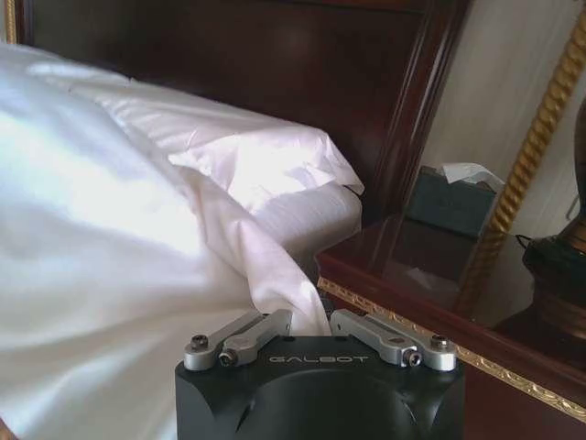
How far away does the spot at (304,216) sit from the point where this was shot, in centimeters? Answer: Approx. 59.8cm
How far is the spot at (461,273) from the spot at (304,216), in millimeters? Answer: Approx. 255mm
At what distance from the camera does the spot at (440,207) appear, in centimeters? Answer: Approx. 57.7cm
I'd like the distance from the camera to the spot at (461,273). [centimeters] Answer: Approx. 43.9cm
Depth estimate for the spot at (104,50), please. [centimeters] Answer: Approx. 133.6cm
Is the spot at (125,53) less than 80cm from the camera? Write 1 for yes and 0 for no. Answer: 0
